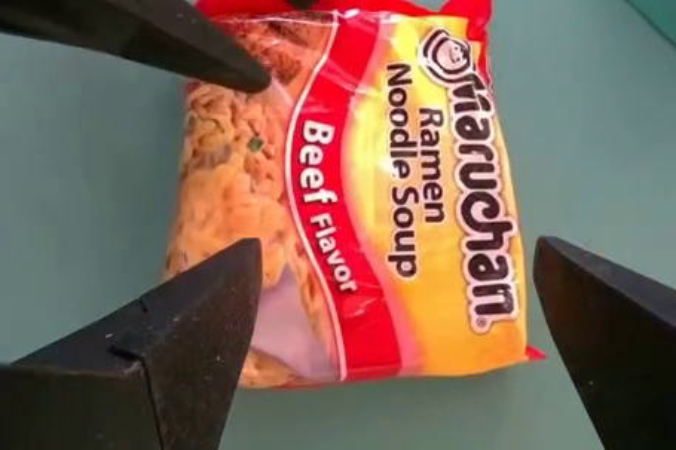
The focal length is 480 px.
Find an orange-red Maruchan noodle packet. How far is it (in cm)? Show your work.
Position in the image: (345, 164)
Endpoints: (181, 193), (510, 171)
Apparent size = sqrt((510 - 181)**2 + (193 - 171)**2) = 330 px
True size ~ 9.7 cm
Distance = focal length * true size / apparent size = 480 * 9.7 / 330 = 14.1 cm
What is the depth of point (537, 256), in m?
0.11
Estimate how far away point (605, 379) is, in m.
0.08
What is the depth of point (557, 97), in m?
0.19
